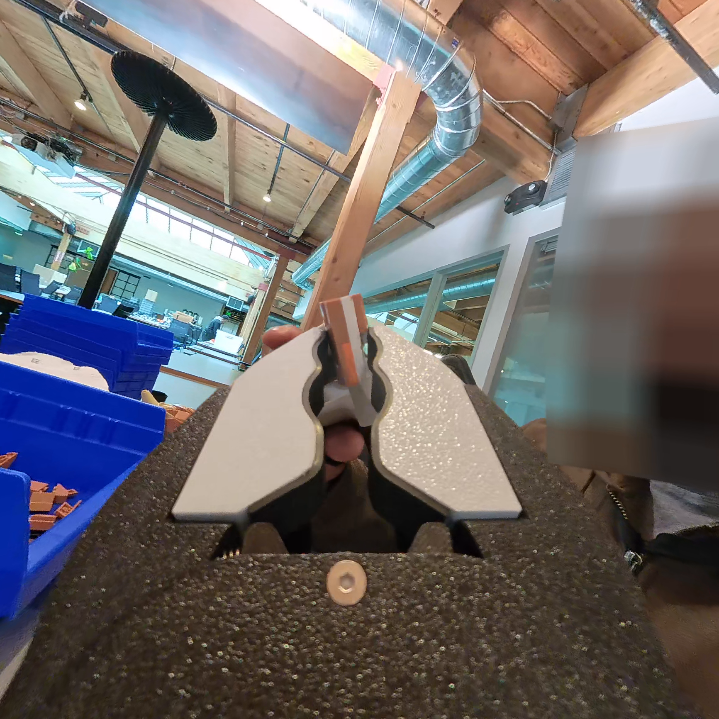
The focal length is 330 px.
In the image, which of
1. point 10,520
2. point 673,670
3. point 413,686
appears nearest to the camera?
point 413,686

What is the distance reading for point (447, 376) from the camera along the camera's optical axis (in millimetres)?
99

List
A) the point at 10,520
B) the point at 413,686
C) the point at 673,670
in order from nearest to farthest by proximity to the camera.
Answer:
the point at 413,686 < the point at 10,520 < the point at 673,670

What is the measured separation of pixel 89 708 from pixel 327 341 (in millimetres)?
98

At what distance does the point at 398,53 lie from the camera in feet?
5.366

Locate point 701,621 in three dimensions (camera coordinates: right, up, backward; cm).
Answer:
(21.4, -16.4, -21.9)

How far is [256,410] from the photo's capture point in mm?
86

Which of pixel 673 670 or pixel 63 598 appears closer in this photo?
pixel 63 598

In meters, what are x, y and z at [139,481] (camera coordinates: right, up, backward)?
(-0.046, -0.025, -0.068)

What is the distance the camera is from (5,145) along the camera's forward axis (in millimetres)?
4743

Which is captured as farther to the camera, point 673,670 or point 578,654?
point 673,670

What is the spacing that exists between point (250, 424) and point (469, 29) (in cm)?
302.7

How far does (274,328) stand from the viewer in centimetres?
19.8

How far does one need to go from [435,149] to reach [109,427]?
2.481 m

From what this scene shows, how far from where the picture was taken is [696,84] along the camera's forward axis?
5.781 feet

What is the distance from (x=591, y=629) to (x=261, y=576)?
0.049 m

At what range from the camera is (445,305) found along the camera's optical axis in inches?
173.94

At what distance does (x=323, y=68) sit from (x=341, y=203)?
111.97 inches

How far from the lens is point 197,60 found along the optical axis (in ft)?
5.830

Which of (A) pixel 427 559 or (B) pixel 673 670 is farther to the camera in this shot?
(B) pixel 673 670

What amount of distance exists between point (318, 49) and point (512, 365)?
237.4 cm

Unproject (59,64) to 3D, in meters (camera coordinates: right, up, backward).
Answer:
(-3.478, 3.419, -3.709)

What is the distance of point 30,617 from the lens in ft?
0.659
